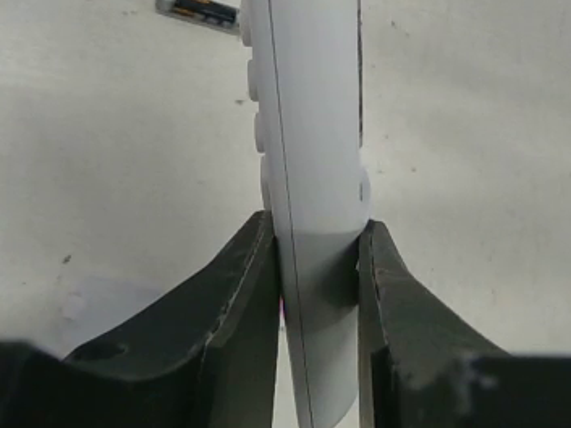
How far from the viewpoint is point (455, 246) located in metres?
0.353

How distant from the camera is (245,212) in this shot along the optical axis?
282mm

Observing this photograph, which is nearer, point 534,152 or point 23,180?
point 23,180

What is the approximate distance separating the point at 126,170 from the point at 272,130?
0.156 metres

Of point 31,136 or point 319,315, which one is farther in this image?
point 31,136

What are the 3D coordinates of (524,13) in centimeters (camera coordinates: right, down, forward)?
(15.7, -13.1, 39.6)

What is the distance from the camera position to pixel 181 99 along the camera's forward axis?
10.54 inches

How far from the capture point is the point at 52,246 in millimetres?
240

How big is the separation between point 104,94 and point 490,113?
23.1cm

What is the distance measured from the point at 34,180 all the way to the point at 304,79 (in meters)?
0.163

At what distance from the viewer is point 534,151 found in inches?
15.56

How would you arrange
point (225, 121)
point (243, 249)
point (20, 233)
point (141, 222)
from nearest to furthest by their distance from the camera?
point (243, 249), point (20, 233), point (141, 222), point (225, 121)

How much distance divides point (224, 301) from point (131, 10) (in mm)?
194

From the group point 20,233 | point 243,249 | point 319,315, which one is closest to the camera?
point 319,315

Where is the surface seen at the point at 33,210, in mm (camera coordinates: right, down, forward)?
(-90, -2, 237)

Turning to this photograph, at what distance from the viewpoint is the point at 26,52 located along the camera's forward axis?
0.773 feet

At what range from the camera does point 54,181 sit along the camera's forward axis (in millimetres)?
240

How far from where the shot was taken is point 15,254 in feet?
0.766

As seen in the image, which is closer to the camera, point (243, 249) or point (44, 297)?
point (243, 249)

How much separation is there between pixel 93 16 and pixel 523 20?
277 mm

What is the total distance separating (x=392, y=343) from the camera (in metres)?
0.078

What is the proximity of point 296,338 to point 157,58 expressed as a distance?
20.5 cm

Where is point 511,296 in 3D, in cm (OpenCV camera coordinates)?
(13.6, 5.0, 37.8)
